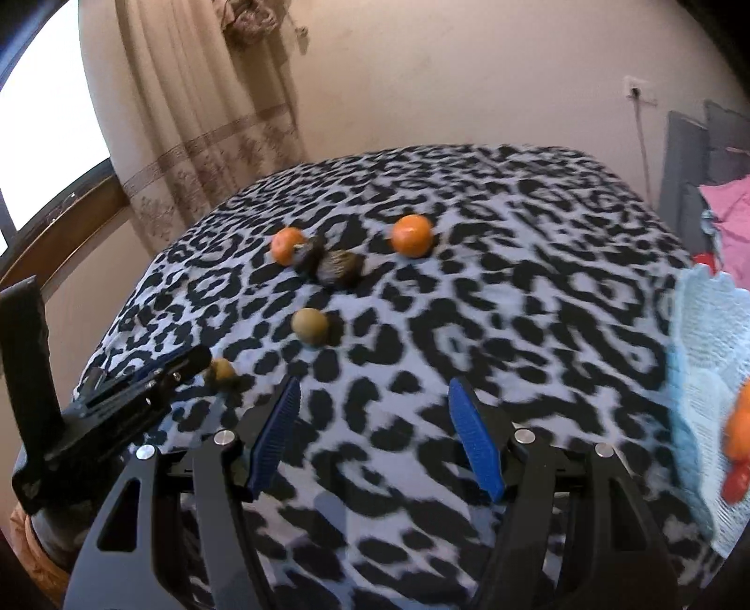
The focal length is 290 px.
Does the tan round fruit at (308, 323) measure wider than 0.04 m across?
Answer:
No
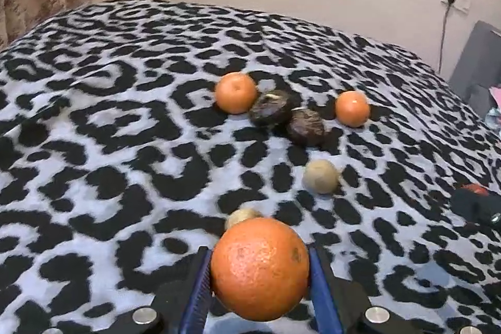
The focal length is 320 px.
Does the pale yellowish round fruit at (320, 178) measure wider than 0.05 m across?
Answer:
No
